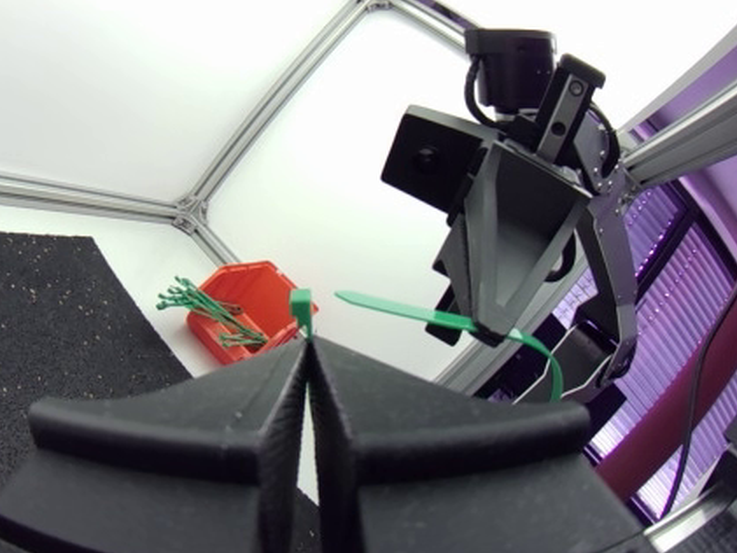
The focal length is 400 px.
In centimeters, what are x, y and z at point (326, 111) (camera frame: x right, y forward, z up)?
(-8.9, 85.1, 37.8)

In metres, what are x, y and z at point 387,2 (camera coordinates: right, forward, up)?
(0.069, 0.781, 0.642)

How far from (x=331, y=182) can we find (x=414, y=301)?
316 mm

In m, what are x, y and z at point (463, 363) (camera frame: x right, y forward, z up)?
(0.197, 0.792, -0.179)

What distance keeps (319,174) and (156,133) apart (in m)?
0.37

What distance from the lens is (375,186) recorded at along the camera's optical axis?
0.84 meters

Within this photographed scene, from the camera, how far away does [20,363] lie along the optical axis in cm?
28.0

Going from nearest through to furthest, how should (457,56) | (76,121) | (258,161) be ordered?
(76,121) < (457,56) < (258,161)

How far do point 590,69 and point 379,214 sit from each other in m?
0.72

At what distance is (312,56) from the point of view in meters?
0.82

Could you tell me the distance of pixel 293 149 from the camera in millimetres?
870

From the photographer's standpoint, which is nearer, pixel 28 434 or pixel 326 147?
pixel 28 434

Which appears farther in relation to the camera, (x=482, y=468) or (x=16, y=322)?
(x=16, y=322)

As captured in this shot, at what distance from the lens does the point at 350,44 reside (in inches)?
32.62

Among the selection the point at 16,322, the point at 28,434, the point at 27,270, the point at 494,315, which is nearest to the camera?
the point at 494,315

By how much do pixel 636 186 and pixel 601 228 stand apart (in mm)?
535

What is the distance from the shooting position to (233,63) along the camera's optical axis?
2.257 feet

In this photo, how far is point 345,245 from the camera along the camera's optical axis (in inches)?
33.88

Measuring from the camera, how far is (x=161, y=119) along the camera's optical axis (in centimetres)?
64.5

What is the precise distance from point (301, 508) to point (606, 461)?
2.08m

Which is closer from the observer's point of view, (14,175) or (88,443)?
(88,443)

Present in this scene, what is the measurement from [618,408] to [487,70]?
2.01 m

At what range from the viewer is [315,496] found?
0.50 metres
